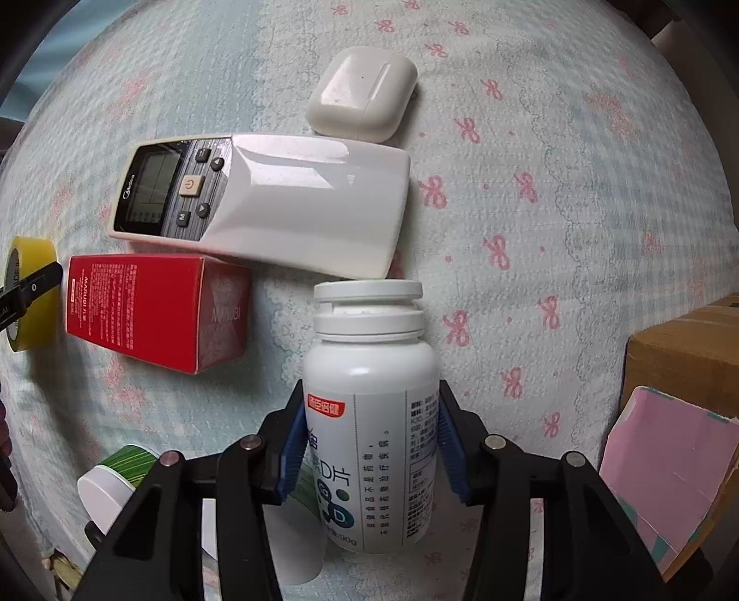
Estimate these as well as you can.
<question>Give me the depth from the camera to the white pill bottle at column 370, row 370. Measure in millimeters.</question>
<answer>82mm</answer>
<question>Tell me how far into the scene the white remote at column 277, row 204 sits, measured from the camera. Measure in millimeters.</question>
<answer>97mm</answer>
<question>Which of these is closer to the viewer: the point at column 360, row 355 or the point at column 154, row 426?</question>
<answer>The point at column 360, row 355</answer>
